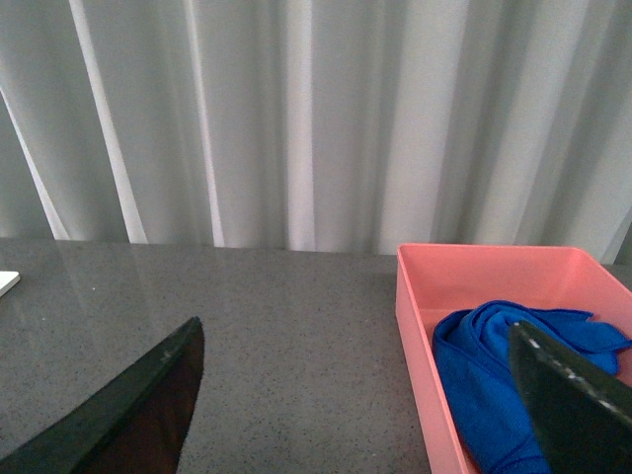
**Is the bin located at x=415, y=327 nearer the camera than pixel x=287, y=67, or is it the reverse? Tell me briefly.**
That's the bin located at x=415, y=327.

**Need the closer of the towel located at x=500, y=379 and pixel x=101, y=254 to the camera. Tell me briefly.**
It looks like the towel located at x=500, y=379 is nearer.

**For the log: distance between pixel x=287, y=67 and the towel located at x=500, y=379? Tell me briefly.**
It comes to 47.7 centimeters.

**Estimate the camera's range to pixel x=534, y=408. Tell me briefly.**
Looks like 8.8 centimeters.

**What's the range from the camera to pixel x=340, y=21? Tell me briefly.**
About 52.2 centimeters from the camera.

